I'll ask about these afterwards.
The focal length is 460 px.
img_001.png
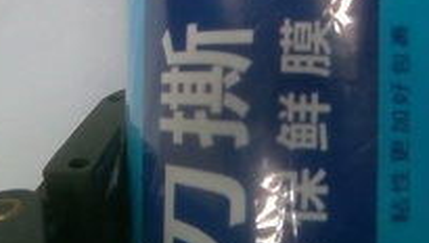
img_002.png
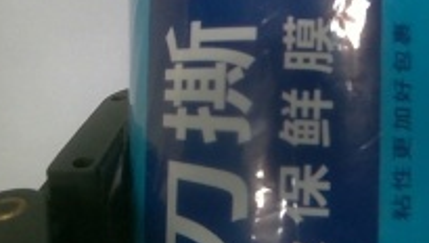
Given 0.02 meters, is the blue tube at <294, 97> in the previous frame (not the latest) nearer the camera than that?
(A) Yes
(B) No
(B)
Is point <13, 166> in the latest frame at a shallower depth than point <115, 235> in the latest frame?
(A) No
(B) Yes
(A)
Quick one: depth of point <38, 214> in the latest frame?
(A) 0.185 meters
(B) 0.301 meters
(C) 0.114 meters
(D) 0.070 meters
(D)
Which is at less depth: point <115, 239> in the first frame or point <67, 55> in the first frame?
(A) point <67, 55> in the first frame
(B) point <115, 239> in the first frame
(B)
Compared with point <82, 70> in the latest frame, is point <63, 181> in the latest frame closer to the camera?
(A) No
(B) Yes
(B)
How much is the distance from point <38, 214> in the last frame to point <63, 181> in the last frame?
0.006 meters
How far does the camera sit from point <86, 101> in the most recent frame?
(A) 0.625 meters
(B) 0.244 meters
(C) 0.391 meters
(B)
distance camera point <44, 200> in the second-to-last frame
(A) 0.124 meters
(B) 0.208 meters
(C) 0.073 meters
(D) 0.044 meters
(C)
